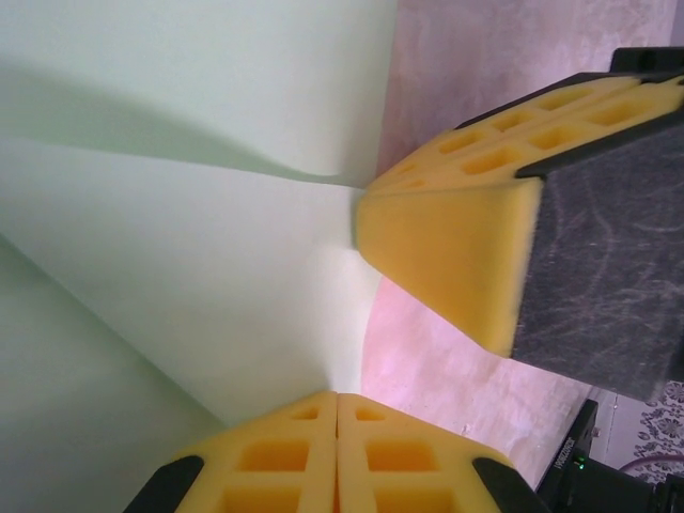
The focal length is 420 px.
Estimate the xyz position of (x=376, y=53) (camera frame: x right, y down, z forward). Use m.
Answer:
(0.010, -0.050, 0.101)

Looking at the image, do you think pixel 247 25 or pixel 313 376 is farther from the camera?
pixel 313 376

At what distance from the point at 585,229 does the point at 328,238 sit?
0.177 feet

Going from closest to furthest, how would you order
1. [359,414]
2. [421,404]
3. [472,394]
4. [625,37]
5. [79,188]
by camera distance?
[79,188] → [359,414] → [421,404] → [472,394] → [625,37]

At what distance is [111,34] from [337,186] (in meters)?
0.053

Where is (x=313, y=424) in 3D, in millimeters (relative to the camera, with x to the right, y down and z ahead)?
(-4, 29, 75)

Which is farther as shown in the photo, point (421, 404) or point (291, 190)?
point (421, 404)

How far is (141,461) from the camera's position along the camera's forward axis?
2.92 inches

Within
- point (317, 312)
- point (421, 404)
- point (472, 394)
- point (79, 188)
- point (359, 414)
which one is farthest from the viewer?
point (472, 394)

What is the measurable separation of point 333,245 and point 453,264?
0.112 ft

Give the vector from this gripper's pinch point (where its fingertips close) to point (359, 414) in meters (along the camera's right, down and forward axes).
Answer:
(0.004, -0.005, -0.013)

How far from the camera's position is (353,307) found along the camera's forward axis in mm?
111

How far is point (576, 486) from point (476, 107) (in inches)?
13.46

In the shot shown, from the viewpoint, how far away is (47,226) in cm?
5.7

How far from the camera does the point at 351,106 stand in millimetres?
97

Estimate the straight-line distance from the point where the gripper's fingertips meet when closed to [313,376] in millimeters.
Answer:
13

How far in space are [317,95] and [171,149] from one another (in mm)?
35

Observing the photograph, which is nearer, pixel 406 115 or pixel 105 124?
pixel 105 124

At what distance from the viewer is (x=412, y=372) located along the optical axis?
142 mm

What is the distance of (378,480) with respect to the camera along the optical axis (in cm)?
5.9

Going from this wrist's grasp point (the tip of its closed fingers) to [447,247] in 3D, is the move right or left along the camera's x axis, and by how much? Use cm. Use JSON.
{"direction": "right", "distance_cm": 1.9}

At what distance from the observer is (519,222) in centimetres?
6.2

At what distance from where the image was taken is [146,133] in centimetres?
6.5

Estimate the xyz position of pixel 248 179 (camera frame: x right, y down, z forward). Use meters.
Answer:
(-0.017, -0.015, 0.080)

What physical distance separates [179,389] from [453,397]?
12.7cm

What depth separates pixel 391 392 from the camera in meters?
0.134

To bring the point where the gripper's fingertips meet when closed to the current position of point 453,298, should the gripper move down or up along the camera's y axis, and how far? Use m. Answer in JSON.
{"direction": "up", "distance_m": 0.027}
